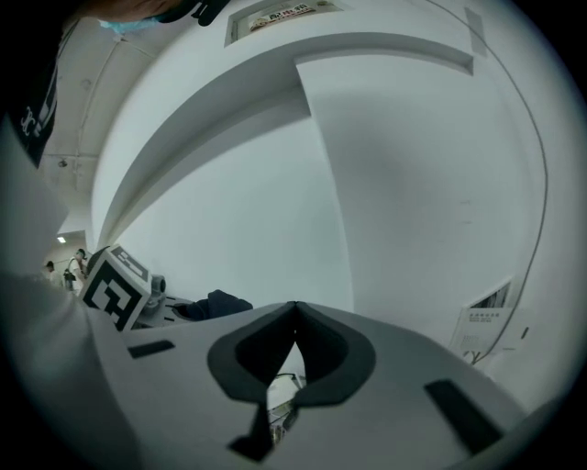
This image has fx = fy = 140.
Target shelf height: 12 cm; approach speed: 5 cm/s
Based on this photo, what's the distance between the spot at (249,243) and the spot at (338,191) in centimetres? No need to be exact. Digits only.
32
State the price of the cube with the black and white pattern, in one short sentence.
The photo doesn't show what the cube costs, so I can't tell.
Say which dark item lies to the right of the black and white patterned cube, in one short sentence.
A dark, bunched-up item that looks like fabric lies to the right of the cube.
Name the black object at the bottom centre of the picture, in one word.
Gripper
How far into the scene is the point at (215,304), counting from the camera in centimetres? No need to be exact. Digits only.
17
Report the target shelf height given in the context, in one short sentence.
The target shelf height is 12 cm.
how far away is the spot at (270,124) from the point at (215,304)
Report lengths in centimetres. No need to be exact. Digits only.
50
